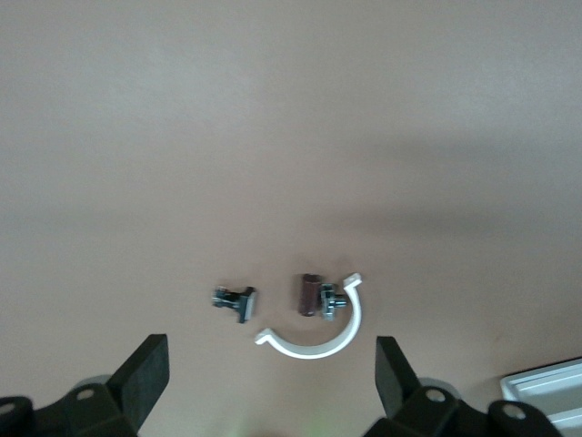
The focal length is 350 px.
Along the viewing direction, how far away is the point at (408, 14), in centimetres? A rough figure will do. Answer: 45
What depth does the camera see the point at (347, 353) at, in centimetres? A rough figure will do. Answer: 60
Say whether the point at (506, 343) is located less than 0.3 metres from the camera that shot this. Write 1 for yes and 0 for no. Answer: 0
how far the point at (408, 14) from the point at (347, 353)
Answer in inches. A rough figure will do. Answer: 20
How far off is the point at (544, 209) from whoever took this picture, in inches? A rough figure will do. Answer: 21
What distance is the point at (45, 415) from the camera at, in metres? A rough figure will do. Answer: 0.10
